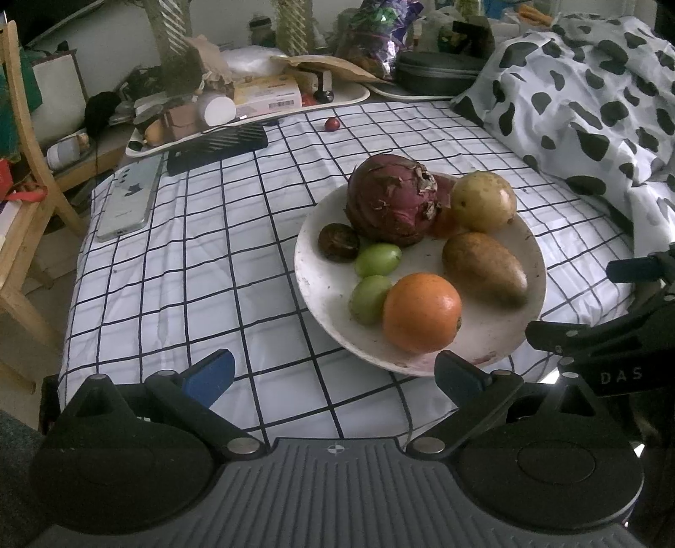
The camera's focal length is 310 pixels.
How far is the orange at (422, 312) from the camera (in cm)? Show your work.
Actual span: about 5.0 cm
Endpoints: (418, 353), (426, 272)
Span in pixels = sqrt((426 - 418)^2 + (353 - 272)^2) = 81 px
Distance = focal length * actual span / span in pixels = 310 * 5.0 / 81 = 19.1 cm
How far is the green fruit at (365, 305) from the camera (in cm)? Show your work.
Actual span: about 3.5 cm
Endpoints: (360, 323), (376, 275)
Span in pixels = sqrt((376 - 360)^2 + (323 - 275)^2) = 51 px
Distance = focal length * actual span / span in pixels = 310 * 3.5 / 51 = 21.3 cm
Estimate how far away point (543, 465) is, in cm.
4.4
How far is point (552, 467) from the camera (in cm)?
4.2
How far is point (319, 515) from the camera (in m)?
0.042
